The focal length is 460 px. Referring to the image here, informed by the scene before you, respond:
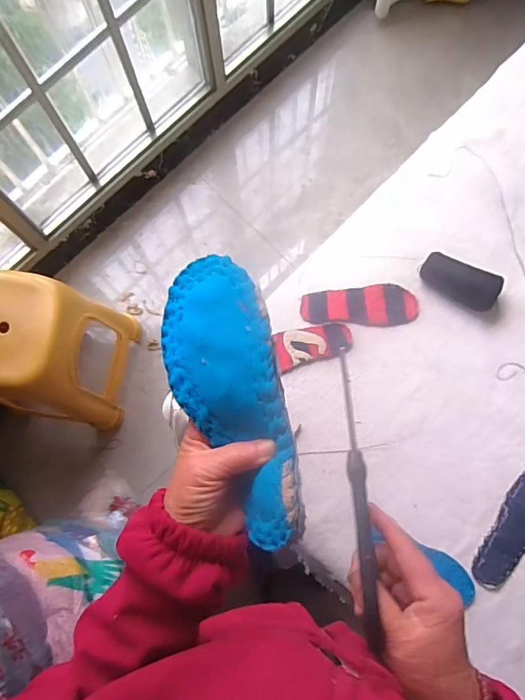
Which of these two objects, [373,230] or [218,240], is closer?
[373,230]

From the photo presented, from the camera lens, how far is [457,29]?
5.234 ft

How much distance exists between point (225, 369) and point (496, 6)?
178.9 cm

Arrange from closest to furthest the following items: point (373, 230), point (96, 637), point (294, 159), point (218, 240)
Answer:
point (96, 637)
point (373, 230)
point (218, 240)
point (294, 159)

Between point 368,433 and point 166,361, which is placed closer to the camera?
point 166,361

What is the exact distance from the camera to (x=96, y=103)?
1489mm

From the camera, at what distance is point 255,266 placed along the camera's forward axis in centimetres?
131.7

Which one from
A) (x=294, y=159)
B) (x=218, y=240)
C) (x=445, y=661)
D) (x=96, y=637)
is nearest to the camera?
(x=445, y=661)

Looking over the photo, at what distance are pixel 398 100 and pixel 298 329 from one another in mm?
982

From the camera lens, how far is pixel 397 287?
3.028ft

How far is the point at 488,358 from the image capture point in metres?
0.89

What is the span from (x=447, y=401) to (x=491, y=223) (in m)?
0.37

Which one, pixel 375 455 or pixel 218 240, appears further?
pixel 218 240

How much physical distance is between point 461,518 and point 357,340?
1.252 ft

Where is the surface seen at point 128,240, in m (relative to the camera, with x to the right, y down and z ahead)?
(-0.422, -0.327, 1.458)

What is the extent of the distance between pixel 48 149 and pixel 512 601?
5.337 ft

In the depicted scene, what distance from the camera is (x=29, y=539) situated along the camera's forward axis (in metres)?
0.88

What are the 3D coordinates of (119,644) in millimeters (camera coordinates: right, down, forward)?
(-106, 219, 308)

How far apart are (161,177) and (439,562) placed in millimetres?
1263

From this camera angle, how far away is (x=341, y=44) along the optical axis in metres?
1.62

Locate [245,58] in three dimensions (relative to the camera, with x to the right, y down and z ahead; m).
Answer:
(-0.054, -0.812, 1.411)

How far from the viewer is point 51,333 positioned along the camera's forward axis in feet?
3.22

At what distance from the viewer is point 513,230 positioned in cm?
95.9
